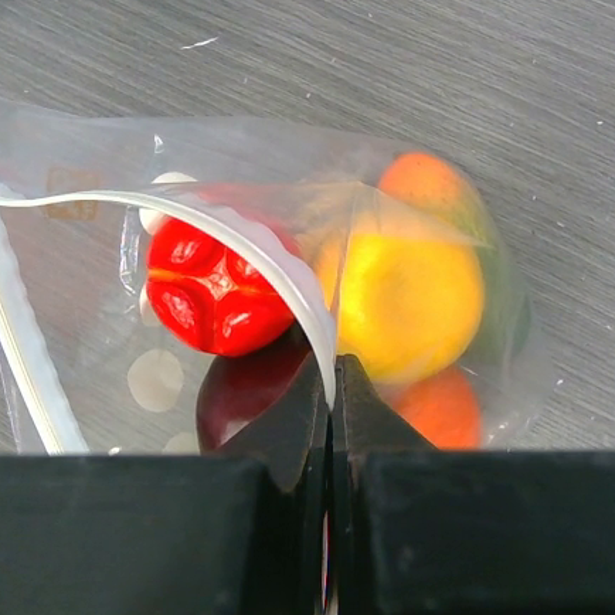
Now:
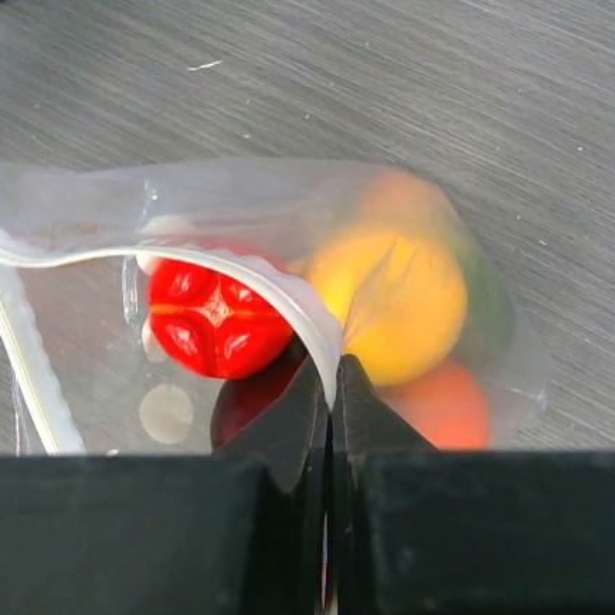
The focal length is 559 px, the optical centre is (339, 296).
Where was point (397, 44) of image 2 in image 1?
[402, 15]
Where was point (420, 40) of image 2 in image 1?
[427, 10]
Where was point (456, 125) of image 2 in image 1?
[467, 100]
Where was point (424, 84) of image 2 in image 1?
[432, 57]
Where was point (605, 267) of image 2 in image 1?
out of view
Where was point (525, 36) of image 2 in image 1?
[539, 2]
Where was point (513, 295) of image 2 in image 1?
[529, 280]
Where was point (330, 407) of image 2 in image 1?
on the gripper
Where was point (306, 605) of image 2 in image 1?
on the gripper
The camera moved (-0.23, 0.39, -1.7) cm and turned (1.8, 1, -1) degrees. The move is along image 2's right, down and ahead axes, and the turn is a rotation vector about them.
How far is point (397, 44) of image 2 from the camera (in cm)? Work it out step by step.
Same point in image 1: (402, 15)
Lens distortion: small
With the camera's turn undone = (402, 15) rotated by (-1.8, -1, 1) degrees = (396, 38)
Parallax in y = 38 − 44 = -6 px, too small to triangulate
Depth by eye ≈ 36.8 cm
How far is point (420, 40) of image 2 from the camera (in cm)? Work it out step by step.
Same point in image 1: (427, 10)
Lens distortion: small
With the camera's turn undone = (427, 10) rotated by (-1.8, -1, 1) degrees = (420, 34)
Parallax in y = 34 − 40 = -6 px, too small to triangulate
Depth by eye ≈ 36.6 cm
